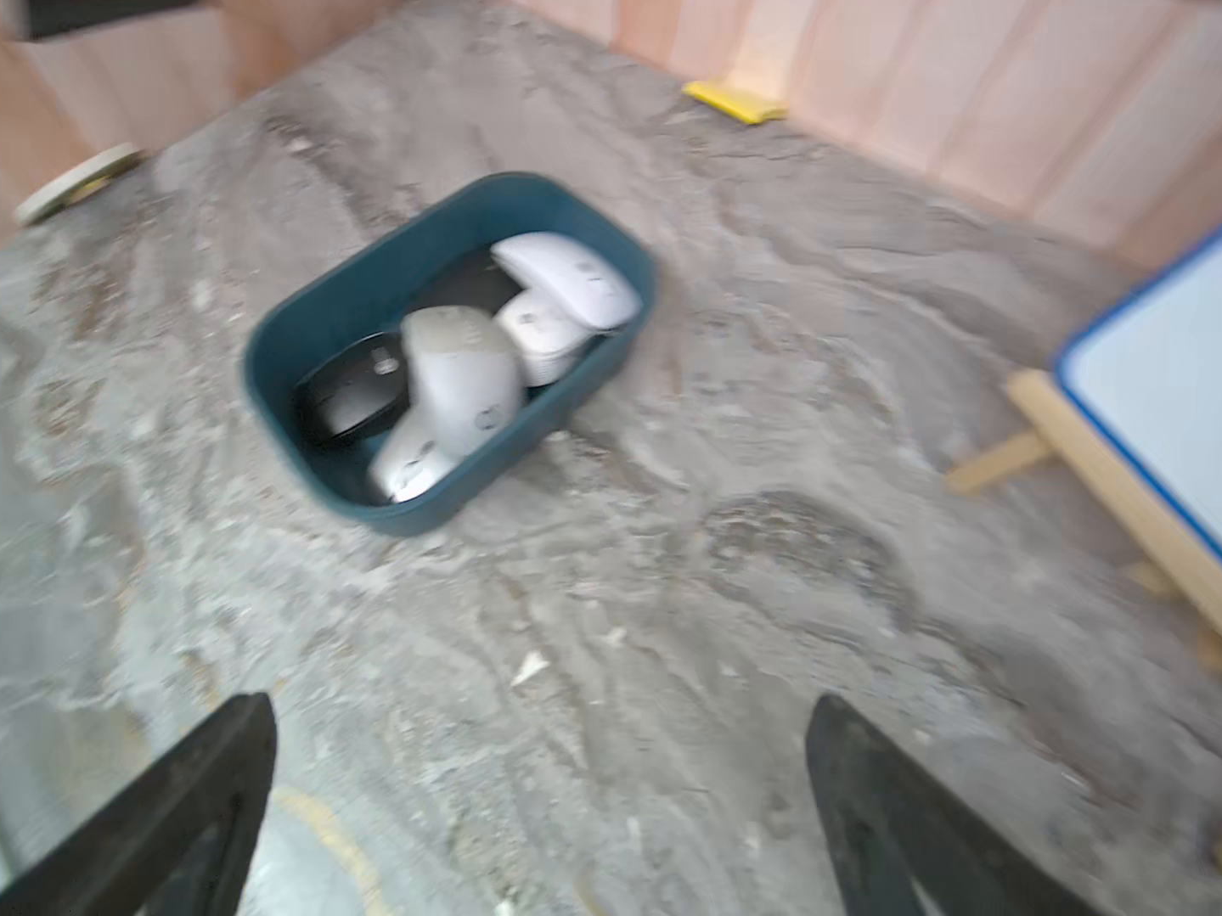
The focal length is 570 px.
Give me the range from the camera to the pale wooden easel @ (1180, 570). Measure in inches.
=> It's roughly 10 in from the lens.
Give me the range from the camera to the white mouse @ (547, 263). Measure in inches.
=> It's roughly 15 in from the lens.
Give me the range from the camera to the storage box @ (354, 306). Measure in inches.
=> It's roughly 16 in from the lens.
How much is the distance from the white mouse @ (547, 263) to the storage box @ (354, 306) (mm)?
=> Looks like 136 mm.
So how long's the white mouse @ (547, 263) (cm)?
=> 10 cm, roughly.
